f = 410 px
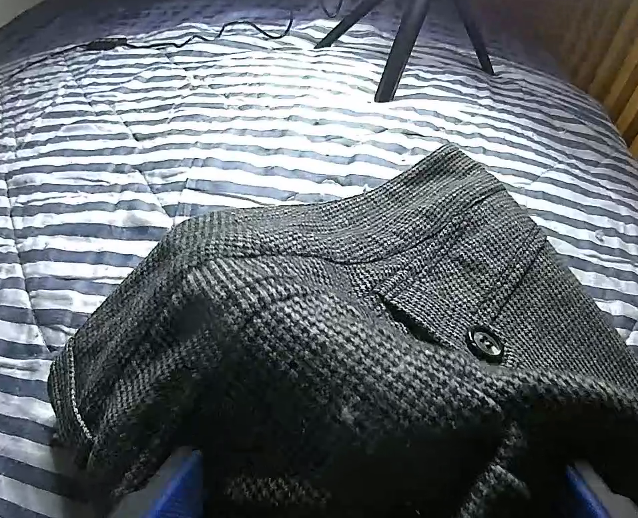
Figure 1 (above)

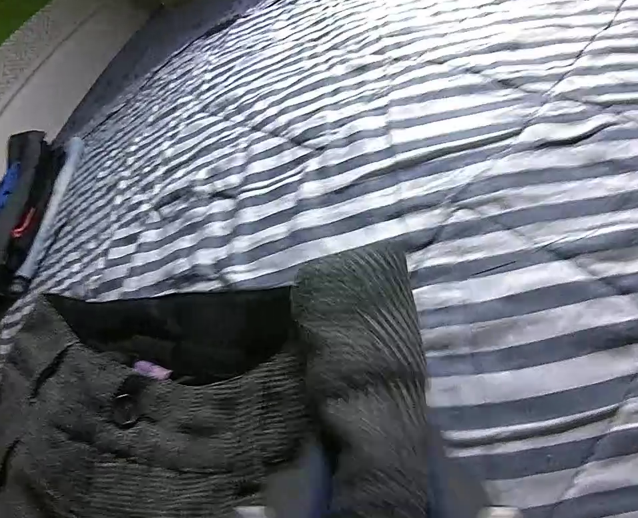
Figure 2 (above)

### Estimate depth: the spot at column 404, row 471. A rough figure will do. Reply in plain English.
About 9 centimeters.

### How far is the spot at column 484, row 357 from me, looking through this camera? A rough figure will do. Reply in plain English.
The spot at column 484, row 357 sits about 14 centimeters away.

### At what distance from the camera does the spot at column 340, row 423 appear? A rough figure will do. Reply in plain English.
It's 11 centimeters away.

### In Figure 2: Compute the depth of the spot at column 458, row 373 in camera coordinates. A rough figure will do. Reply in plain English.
Close to 14 centimeters.

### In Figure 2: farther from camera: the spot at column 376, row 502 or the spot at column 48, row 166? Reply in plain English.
The spot at column 48, row 166, it's more distant.

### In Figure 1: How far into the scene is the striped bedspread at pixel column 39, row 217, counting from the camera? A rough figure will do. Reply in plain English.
25 centimeters from the camera.

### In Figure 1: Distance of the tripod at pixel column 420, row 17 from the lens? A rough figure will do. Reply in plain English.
33 centimeters, roughly.

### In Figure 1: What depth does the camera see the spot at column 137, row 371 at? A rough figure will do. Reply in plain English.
The camera is 12 centimeters from the spot at column 137, row 371.

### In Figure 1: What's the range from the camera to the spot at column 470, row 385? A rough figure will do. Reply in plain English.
9 centimeters, roughly.

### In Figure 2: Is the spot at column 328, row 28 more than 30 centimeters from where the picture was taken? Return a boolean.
True

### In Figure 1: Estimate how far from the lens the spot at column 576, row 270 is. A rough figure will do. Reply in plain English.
Estimated at 24 centimeters.

